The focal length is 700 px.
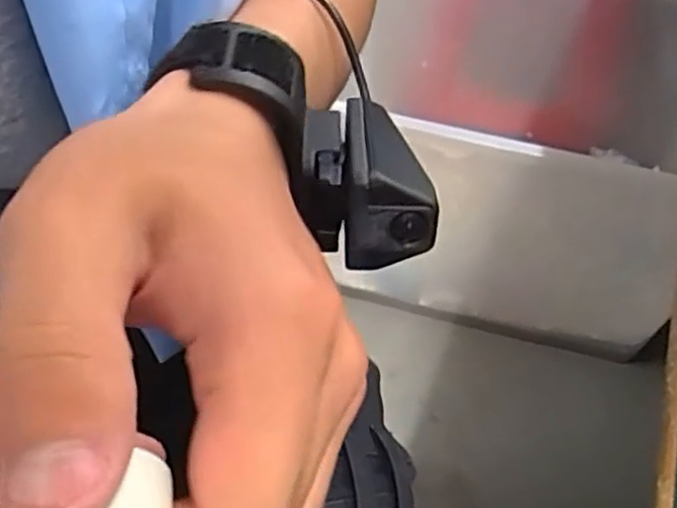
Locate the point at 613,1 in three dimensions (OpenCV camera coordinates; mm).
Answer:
(455, -413, 1156)

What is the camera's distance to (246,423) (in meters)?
0.122

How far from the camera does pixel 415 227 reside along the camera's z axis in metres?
0.209

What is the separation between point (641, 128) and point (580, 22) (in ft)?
0.789

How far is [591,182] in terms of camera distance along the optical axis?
3.960ft

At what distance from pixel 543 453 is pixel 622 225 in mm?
405

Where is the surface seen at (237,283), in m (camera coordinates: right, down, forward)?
(-0.018, 0.006, 0.129)

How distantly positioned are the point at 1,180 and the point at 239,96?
0.102m

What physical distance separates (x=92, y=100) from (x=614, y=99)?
1.105 meters

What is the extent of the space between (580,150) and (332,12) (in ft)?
3.359

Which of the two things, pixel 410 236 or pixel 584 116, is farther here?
pixel 584 116

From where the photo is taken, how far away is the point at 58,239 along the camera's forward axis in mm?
125

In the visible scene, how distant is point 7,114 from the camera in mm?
223

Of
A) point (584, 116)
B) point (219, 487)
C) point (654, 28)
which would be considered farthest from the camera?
point (584, 116)

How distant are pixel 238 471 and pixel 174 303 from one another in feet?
0.110

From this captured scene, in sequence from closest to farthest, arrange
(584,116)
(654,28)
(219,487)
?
(219,487), (654,28), (584,116)

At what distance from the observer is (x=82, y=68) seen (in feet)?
0.640

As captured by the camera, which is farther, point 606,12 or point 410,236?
point 606,12

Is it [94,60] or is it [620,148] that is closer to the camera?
[94,60]

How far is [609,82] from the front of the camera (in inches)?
45.54

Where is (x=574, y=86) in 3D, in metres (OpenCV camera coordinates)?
(0.412, -0.289, 1.216)

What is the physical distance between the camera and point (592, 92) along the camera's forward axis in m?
1.185

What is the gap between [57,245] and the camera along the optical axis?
0.124m
